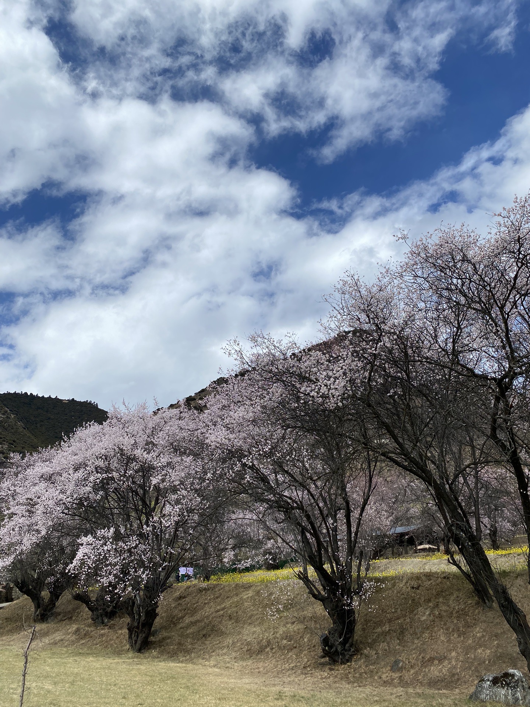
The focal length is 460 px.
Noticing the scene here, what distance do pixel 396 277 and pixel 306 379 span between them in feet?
9.90

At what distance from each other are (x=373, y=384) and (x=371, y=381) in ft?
0.62

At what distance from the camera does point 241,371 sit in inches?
511

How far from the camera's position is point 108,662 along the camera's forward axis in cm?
1452

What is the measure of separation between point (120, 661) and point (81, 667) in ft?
4.16

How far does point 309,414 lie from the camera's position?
1005 centimetres

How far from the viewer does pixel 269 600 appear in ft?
54.7

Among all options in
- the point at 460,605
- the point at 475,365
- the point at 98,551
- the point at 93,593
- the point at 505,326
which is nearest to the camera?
the point at 505,326

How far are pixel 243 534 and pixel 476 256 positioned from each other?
21661 millimetres

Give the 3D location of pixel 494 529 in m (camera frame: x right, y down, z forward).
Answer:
(10.20, 7.83, 20.36)

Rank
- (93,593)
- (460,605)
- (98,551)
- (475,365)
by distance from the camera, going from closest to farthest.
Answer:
(475,365) → (460,605) → (98,551) → (93,593)

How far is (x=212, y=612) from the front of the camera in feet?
58.5

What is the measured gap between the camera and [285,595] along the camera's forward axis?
16.1 m

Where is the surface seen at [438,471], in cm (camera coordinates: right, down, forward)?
(347, 235, 912)

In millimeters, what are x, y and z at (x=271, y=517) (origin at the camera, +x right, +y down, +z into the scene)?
(259, 6972, 19516)

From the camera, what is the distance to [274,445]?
1147 cm

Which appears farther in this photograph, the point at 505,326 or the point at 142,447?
the point at 142,447

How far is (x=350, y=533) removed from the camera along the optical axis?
12375 mm

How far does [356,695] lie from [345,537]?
484 inches

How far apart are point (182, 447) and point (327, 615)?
7871 millimetres

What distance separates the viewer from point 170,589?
827 inches

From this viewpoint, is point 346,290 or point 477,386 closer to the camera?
point 477,386
